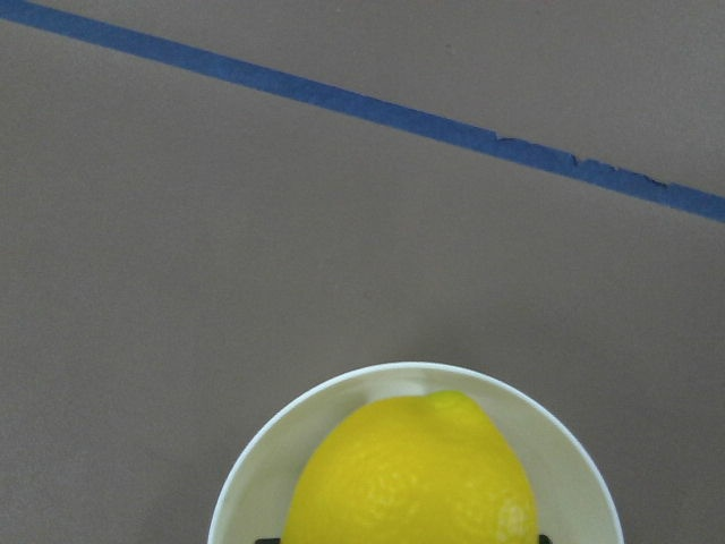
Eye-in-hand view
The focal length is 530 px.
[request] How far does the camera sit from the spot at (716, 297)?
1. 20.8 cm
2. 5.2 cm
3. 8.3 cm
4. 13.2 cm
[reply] 1
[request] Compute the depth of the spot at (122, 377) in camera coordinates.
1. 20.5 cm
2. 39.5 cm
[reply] 1
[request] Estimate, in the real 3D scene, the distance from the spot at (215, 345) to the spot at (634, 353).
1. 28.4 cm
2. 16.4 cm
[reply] 2
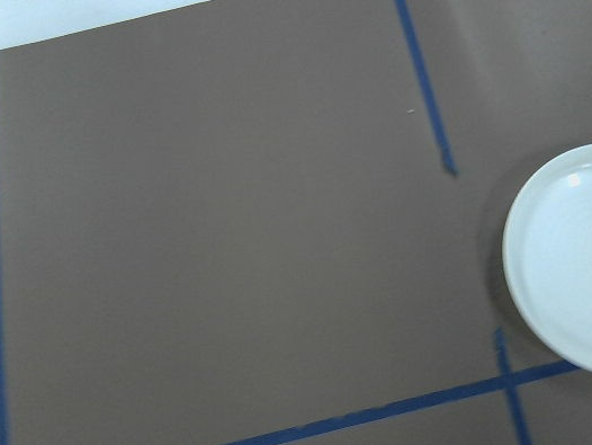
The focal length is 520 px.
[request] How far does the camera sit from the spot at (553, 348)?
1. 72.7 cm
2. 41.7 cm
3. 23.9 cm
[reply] 2
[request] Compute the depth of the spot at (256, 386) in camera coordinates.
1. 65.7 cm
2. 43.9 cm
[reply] 2
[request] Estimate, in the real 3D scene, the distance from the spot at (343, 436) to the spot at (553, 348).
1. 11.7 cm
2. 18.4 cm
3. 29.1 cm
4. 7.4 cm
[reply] 2
